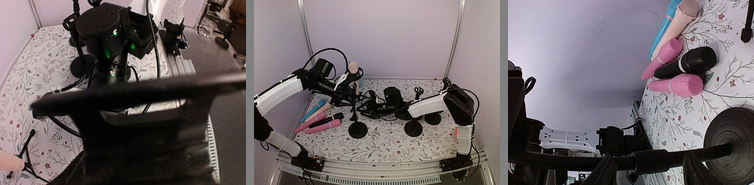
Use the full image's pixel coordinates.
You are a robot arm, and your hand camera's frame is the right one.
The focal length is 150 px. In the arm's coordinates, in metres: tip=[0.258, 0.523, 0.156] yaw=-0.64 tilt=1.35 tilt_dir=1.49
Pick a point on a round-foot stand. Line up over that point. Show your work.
Round-foot stand: pixel (737, 147)
Going straight down, the gripper lands at: (749, 148)
Gap right in the image ≈ -0.017 m
Gap up in the image ≈ 0.005 m
Image right, in the arm's axes = (cos(yaw), sin(yaw)) = (cos(-0.64), sin(-0.64)) = (0.802, -0.597)
Image up, in the arm's axes = (-sin(yaw), cos(yaw)) = (0.597, 0.802)
Move = gap right × image right + gap up × image up = -0.017 × (0.802, -0.597) + 0.005 × (0.597, 0.802) = (-0.011, 0.014) m
New position = tip + move = (0.258, 0.523) + (-0.011, 0.014) = (0.247, 0.537) m
Length of the move = √((-0.011)² + 0.014²) = 0.018 m
Lined up before the move (within 0.02 m)? 0.018 < 0.02, so yes
